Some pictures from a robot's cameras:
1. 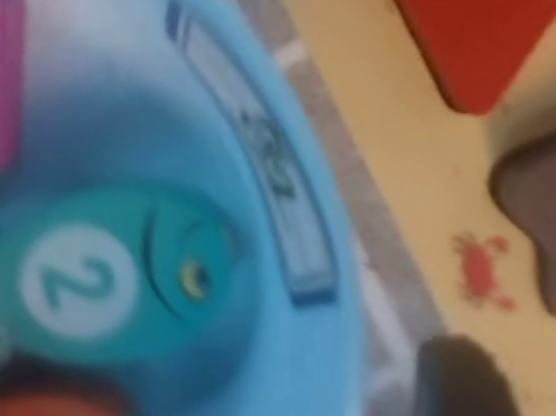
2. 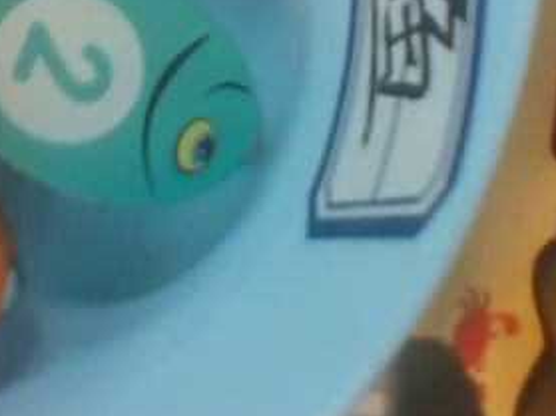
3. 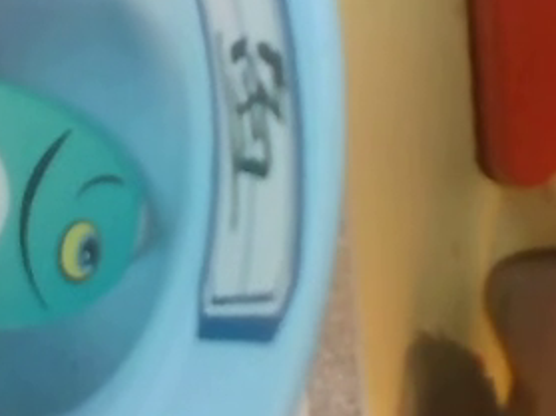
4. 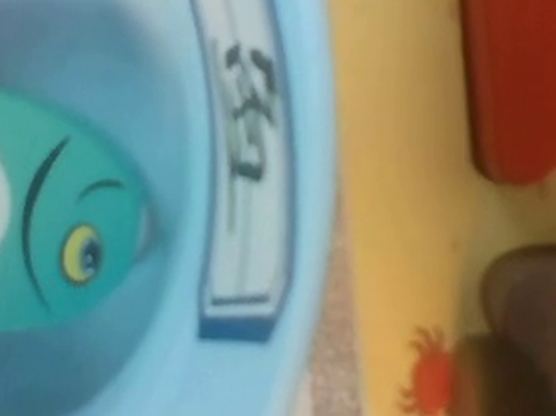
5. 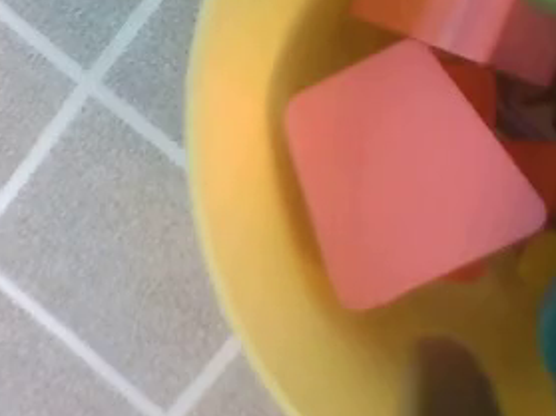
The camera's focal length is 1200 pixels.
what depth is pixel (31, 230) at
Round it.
21 centimeters
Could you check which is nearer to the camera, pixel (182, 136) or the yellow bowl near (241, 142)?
the yellow bowl near (241, 142)
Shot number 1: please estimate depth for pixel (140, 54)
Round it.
16 centimeters
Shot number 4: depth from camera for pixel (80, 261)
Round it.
11 centimeters
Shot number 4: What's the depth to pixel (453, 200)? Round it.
12 centimeters
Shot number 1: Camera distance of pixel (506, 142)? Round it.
16 centimeters
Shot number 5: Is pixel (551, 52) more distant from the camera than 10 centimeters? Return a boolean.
true
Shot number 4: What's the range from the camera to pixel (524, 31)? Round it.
11 centimeters
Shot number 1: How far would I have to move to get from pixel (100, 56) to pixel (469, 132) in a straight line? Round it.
5 centimeters
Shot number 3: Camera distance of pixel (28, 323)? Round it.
11 centimeters
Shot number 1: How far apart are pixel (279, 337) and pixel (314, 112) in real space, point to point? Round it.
3 centimeters
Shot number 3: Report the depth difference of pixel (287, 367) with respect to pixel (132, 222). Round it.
-3 centimeters
